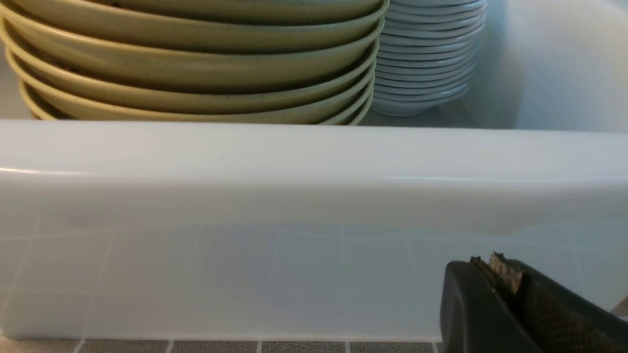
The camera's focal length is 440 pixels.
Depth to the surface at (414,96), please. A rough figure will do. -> 0.38 m.
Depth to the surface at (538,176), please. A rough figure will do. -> 0.12 m.
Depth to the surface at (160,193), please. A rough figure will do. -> 0.12 m.
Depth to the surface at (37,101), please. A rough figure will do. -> 0.20 m.
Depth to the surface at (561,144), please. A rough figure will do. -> 0.13 m.
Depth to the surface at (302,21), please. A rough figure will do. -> 0.19 m.
